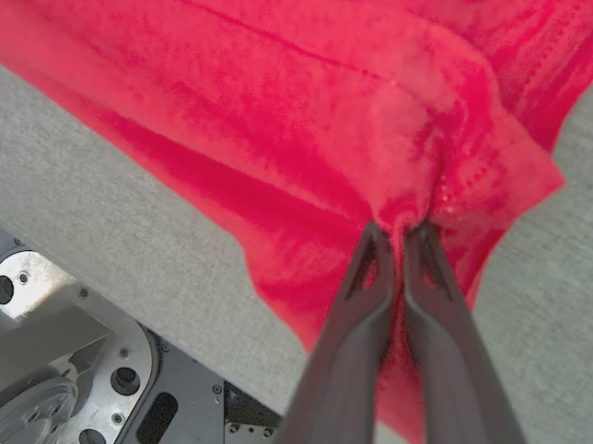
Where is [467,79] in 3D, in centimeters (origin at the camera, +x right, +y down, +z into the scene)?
(4.3, -3.7, 10.8)

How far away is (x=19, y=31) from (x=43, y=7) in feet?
0.039

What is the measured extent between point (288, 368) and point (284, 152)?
76mm

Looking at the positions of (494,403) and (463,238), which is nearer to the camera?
(494,403)

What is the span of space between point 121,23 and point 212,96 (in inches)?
1.45

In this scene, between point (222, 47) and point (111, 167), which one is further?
point (111, 167)

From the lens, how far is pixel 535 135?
112 mm

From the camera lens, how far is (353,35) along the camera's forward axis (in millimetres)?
118

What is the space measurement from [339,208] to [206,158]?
47 millimetres

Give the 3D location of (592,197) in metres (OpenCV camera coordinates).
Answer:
(0.080, -0.007, 0.111)

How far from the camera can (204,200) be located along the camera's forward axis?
0.153 meters

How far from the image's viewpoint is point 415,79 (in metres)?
0.112

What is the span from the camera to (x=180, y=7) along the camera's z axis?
5.45 inches

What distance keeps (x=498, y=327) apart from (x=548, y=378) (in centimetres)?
2.1

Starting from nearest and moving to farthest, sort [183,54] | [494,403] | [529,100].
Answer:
[494,403] < [529,100] < [183,54]

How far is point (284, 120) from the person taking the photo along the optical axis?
0.133 meters

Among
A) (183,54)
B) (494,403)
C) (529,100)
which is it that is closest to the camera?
(494,403)

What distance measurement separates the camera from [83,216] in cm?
18.5

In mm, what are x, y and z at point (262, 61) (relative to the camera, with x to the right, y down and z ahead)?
(-9, -46, 132)

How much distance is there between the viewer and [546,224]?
0.116m

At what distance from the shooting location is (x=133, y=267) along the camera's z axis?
0.181 meters

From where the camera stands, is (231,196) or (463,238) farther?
(231,196)

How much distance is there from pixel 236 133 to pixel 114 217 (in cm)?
6.4
